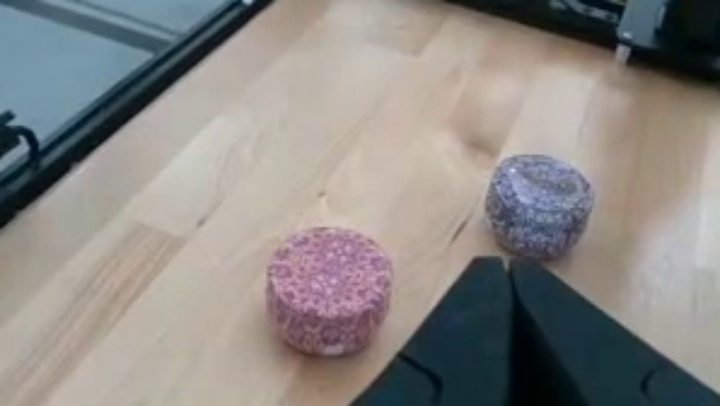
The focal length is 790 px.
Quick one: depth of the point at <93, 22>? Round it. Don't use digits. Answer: Eighty-two inches
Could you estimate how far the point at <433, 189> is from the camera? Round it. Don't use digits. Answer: Twenty inches
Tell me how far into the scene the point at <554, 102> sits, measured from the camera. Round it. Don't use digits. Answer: Twenty-four inches
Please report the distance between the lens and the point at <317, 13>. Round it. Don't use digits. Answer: Twenty-six inches
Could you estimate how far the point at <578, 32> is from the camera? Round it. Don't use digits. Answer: Twenty-seven inches
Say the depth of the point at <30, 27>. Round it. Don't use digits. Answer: Eighty inches
